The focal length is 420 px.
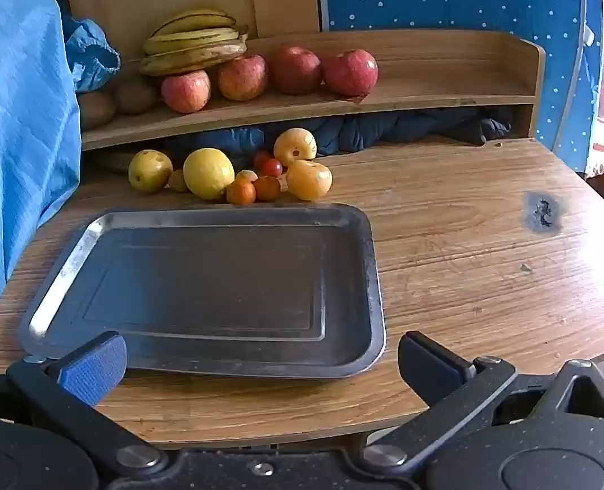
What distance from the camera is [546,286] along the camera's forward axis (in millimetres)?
335

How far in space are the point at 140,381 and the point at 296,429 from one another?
0.391 feet

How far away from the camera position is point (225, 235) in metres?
0.42

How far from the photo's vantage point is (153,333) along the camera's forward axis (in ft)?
1.06

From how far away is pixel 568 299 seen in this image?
0.32 m

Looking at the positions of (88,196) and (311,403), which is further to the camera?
(88,196)

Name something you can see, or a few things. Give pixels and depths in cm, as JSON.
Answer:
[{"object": "loose fruits", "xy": [240, 173], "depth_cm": 46.3}]

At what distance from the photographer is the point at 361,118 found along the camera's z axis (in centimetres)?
52.1

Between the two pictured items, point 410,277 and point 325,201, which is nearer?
point 410,277

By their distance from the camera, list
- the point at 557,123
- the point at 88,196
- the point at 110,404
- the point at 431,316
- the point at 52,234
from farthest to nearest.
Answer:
the point at 557,123 > the point at 88,196 > the point at 52,234 > the point at 431,316 > the point at 110,404

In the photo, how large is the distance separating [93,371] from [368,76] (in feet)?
1.58

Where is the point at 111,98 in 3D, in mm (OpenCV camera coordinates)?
(-251, -197, 499)

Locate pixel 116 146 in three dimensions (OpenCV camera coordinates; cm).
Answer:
(-24.8, -13.2, 52.0)

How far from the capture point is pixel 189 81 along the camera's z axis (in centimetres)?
46.9

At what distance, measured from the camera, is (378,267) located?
1.220 feet

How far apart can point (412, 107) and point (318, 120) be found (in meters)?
0.12

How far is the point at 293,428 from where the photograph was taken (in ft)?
0.85

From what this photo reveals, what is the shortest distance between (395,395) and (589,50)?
62.4 cm
